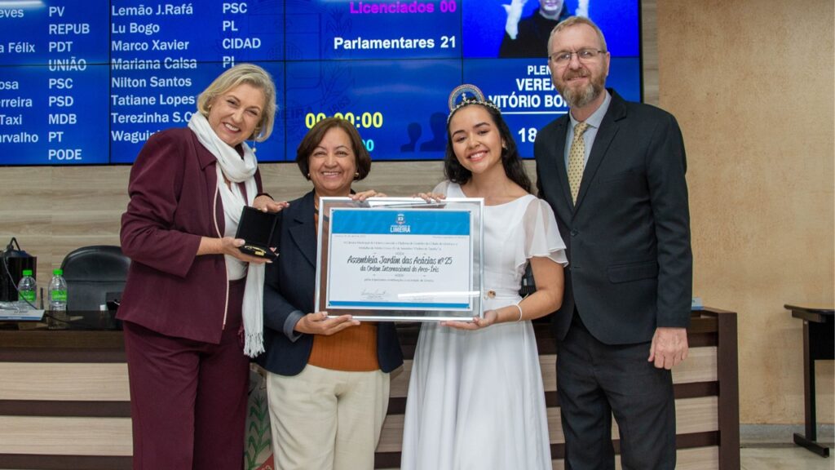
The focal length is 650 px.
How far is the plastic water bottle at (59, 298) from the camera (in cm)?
344.3
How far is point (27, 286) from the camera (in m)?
3.282
